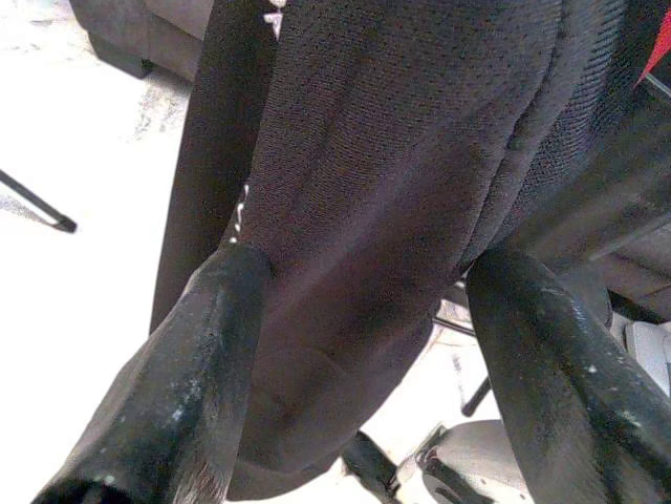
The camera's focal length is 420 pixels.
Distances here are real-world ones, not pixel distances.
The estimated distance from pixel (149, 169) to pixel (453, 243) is 91.6 centimeters.
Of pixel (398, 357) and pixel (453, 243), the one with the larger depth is pixel (398, 357).
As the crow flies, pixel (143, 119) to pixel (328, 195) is 100.2 centimeters.
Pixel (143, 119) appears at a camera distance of 93.8 centimeters.
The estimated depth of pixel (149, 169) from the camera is 88.2 centimeters.
